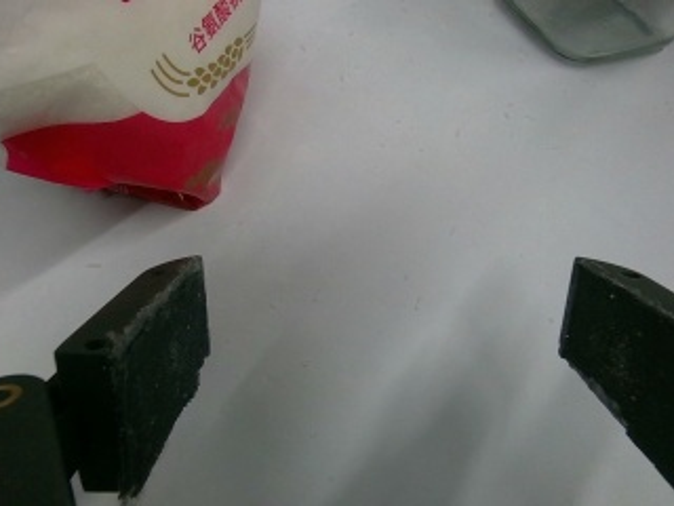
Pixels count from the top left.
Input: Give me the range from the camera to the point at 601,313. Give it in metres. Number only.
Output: 0.083
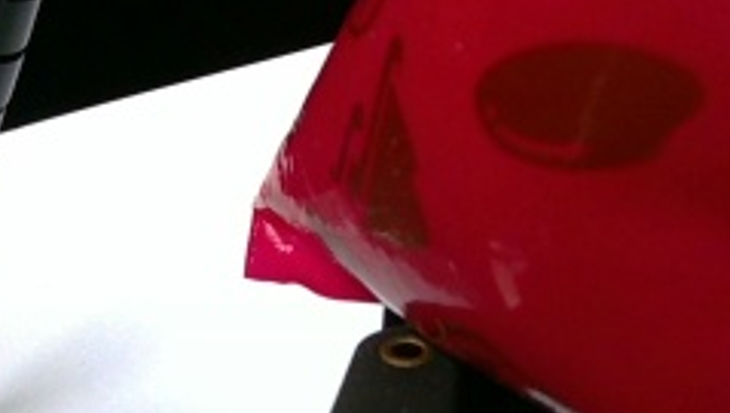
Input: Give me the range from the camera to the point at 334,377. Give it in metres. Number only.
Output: 0.218
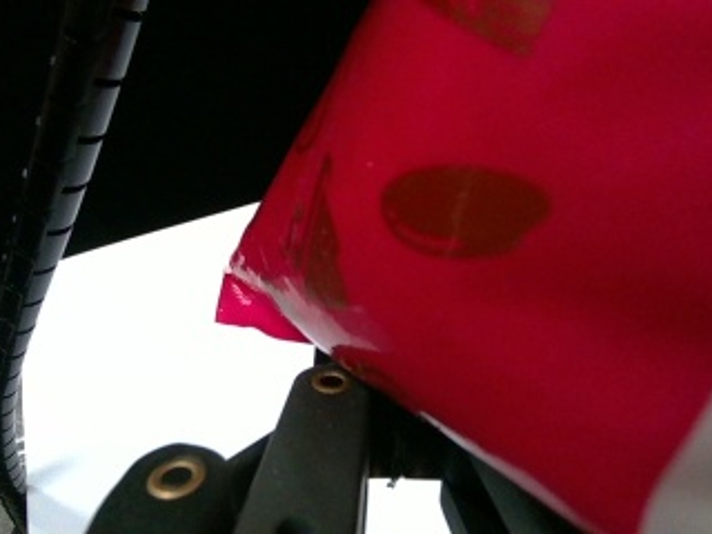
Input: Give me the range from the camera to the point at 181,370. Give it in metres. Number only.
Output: 0.258
